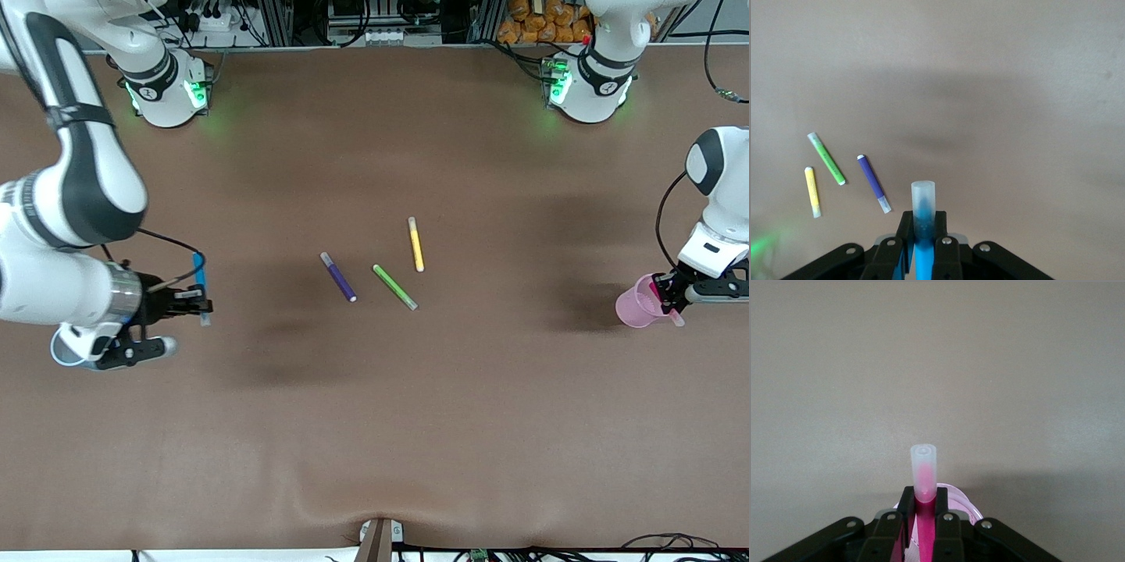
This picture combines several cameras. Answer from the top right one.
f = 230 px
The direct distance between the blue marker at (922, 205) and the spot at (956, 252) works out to 5 cm.
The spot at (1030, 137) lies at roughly 35 cm from the camera.
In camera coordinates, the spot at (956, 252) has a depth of 11 cm.
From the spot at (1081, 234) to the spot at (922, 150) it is 29 cm.
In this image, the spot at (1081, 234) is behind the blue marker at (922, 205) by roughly 21 cm.
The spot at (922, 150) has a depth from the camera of 42 cm.
